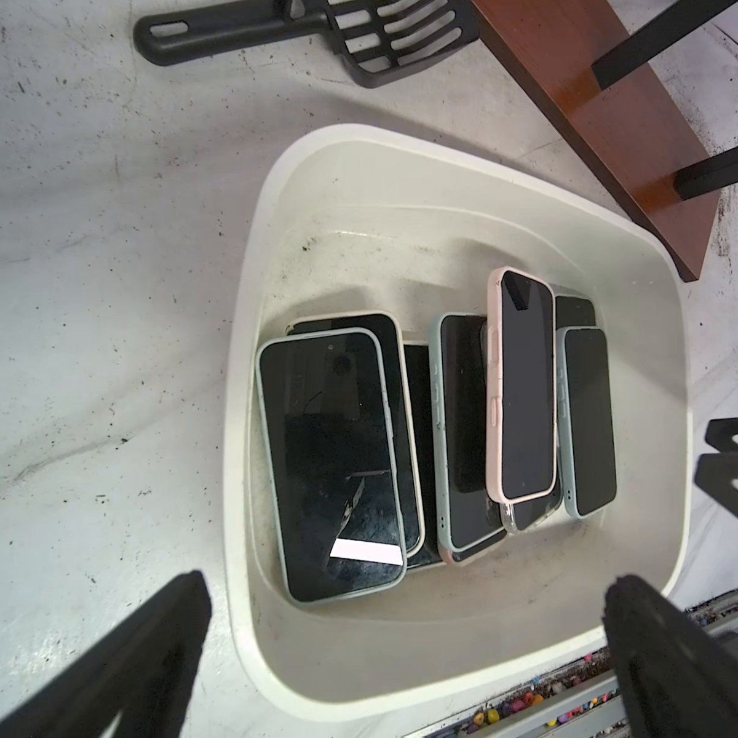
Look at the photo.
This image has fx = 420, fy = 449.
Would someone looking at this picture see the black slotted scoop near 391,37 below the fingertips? no
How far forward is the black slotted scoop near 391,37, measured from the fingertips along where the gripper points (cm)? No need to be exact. 32 centimeters
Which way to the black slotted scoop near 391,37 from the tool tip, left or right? left
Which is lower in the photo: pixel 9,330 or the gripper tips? the gripper tips
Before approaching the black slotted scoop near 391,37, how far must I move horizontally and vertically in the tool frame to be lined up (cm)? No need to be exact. 2 centimeters to the left, 15 centimeters up
